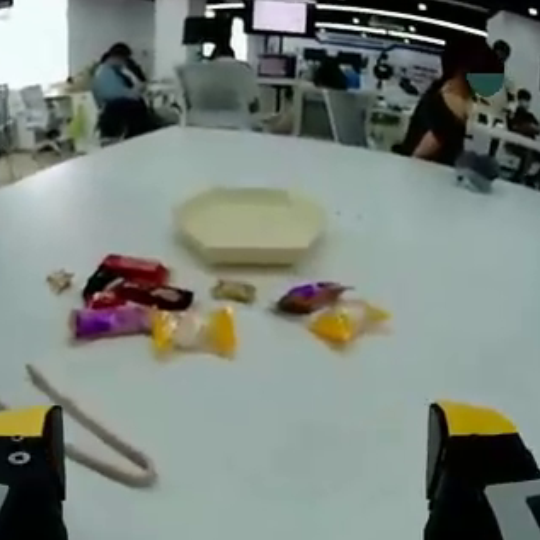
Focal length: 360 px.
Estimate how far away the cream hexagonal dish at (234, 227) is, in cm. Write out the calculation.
Actual size ≈ 20.2 cm
Edge pixels: (176, 226), (324, 226)
Size in the image = 324 - 176 = 148 px
Depth = focal length × actual size / size in the image = 360 × 20.2 / 148 = 49.1 cm
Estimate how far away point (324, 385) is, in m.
0.268
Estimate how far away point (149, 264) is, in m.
0.394
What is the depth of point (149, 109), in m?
2.614
